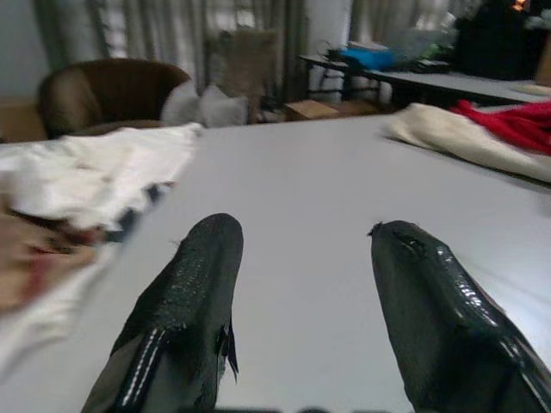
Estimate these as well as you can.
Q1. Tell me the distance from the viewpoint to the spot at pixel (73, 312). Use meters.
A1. 0.242 meters

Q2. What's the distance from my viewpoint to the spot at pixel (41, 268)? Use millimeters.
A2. 248 millimeters

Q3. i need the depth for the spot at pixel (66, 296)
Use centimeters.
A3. 24.5 centimeters

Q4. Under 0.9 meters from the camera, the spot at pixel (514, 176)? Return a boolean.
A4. True

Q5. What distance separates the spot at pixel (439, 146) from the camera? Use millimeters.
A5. 574 millimeters

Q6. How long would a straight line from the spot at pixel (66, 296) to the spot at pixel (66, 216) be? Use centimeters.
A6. 7.6 centimeters

